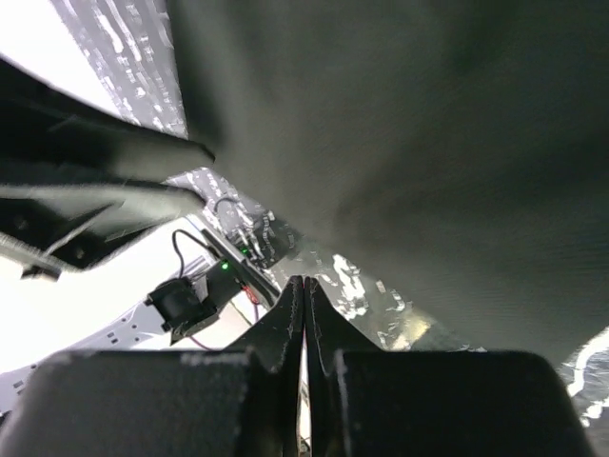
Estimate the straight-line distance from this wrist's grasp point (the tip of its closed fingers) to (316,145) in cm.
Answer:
6.5

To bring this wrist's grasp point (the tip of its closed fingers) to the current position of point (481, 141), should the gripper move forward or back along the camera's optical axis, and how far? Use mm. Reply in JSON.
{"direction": "back", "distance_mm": 44}

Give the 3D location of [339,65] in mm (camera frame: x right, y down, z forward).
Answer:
(11, -58, 129)

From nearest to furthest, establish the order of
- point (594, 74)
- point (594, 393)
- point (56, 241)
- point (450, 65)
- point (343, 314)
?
point (594, 74) < point (450, 65) < point (594, 393) < point (56, 241) < point (343, 314)

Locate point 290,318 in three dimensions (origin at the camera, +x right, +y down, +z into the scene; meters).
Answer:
(-0.005, 0.022, 0.096)

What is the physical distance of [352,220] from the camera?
201 mm

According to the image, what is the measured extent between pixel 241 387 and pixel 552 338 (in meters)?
0.145

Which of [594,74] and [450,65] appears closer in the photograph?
[594,74]

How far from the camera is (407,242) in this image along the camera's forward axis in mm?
175

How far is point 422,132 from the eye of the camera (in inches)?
4.73

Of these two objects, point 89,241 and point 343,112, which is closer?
point 343,112

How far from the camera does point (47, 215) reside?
17.6 centimetres

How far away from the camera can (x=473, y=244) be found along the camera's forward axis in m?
0.140

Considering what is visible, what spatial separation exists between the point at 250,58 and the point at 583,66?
0.433 feet

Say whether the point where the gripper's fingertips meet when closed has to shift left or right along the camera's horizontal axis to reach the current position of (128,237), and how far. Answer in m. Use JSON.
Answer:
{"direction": "left", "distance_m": 0.090}

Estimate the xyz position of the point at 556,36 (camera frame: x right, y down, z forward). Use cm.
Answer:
(5.1, -4.0, 7.6)

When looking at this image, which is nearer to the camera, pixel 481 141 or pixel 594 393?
pixel 481 141

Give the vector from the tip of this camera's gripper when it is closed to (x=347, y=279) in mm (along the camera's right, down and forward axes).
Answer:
(29, 13, 112)

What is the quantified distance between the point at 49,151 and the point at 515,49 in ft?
0.684

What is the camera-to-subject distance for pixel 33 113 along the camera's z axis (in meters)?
0.170

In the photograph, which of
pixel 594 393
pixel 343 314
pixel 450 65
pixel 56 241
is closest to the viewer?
pixel 450 65

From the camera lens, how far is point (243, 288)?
2.009 feet

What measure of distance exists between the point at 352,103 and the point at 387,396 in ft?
0.401

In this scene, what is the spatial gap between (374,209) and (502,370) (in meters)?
0.147

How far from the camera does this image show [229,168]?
0.264 metres

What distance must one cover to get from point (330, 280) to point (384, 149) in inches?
6.57

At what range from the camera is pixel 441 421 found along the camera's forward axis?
30 millimetres
